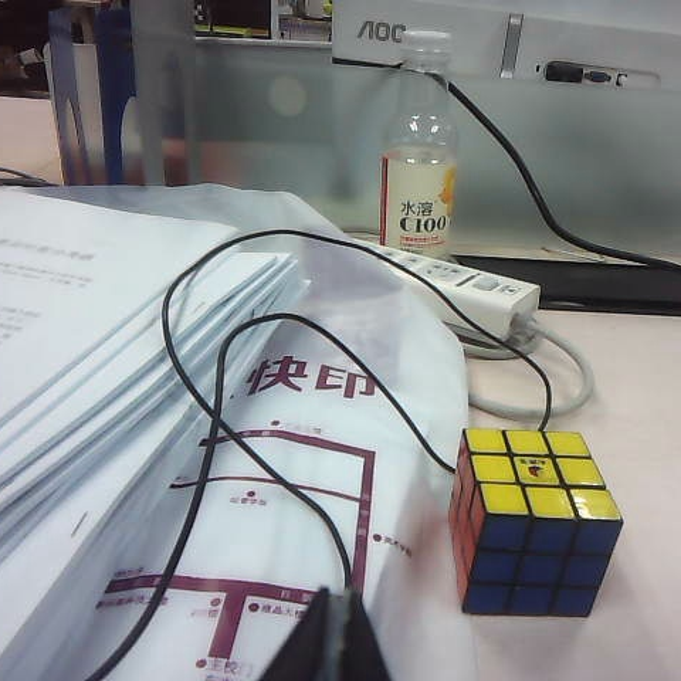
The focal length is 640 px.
| the white power strip near (463, 281) left/right from fingers | 5.3 cm right |
| measured depth of the white power strip near (463, 281) | 48.6 cm |
